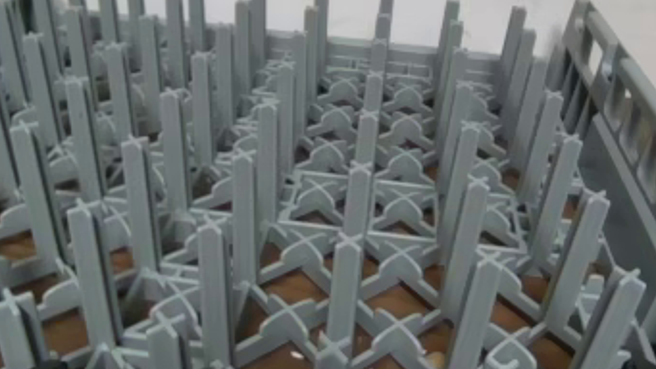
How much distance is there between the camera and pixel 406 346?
0.29 metres

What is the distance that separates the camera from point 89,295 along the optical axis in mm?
265

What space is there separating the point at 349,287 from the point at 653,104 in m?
0.21

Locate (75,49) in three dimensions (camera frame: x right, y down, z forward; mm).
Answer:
(-219, -118, 543)

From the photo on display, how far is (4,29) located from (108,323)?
33.1cm

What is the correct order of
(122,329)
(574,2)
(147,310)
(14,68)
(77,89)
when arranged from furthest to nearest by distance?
1. (574,2)
2. (14,68)
3. (77,89)
4. (147,310)
5. (122,329)

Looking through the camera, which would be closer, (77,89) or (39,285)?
(39,285)

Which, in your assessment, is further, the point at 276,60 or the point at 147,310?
the point at 276,60

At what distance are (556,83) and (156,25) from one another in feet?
1.10

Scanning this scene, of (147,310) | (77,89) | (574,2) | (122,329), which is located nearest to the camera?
(122,329)

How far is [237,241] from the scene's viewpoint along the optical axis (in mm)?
306

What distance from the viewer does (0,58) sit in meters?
0.51

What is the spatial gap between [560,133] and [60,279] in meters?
0.32

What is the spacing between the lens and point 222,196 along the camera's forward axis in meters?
0.38

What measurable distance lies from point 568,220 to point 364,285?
0.15 meters

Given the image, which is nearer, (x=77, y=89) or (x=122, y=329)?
(x=122, y=329)

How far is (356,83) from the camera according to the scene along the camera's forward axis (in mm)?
534

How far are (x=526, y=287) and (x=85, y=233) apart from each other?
0.23 meters

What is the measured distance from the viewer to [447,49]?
0.52 m

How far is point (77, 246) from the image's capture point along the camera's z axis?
249mm

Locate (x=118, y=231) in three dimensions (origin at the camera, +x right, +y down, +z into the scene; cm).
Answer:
(-11.4, 2.6, 34.3)

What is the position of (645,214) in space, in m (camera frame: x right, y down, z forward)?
(0.166, 0.016, 0.322)

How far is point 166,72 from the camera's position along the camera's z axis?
0.53 meters
